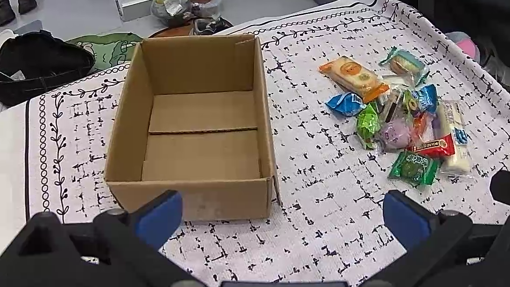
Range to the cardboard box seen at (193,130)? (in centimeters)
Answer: ~40 centimeters
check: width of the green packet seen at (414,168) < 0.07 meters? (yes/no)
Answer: yes
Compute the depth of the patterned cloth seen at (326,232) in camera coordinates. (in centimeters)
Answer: ~33 centimeters
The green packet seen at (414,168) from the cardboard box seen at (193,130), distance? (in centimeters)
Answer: ~28 centimeters
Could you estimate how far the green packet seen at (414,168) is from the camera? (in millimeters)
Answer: ~371 millimeters
